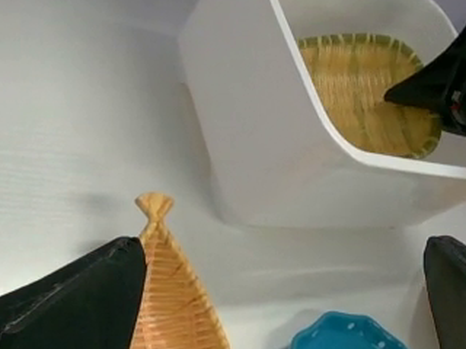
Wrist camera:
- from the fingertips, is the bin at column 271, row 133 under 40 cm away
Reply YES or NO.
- YES
